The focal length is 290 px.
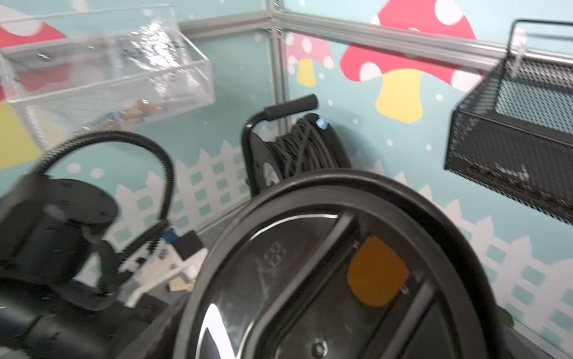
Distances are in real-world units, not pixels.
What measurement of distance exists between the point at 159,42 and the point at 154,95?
0.100m

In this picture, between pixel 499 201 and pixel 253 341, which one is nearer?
pixel 253 341

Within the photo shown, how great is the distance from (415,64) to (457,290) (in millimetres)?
506

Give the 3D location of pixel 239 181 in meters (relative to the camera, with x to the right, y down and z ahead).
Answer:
(-0.126, 0.001, 0.869)

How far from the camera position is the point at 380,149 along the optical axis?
0.626m

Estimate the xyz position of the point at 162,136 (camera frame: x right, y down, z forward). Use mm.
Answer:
(-266, -94, 683)

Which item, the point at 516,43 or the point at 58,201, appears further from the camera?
the point at 516,43

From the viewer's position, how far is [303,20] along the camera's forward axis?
62.3 cm

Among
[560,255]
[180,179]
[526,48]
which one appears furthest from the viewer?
[180,179]

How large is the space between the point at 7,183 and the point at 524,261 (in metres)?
0.887

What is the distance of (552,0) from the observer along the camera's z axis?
0.299 meters

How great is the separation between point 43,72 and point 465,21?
25.55 inches

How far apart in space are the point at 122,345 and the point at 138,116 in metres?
0.323

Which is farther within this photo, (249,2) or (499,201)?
(249,2)

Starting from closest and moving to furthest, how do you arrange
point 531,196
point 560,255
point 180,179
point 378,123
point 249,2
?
point 531,196
point 560,255
point 378,123
point 249,2
point 180,179

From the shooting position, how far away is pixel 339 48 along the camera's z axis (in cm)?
60.5

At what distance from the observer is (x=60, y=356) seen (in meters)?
0.283

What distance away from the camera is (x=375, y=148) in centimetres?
63.7

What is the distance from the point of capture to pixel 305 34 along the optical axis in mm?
668

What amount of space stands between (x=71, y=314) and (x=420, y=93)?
536 millimetres

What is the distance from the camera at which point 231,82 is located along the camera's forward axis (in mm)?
725

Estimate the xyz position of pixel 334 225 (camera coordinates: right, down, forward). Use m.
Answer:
(0.013, 0.011, 0.076)

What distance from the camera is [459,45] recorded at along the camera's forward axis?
1.263 ft
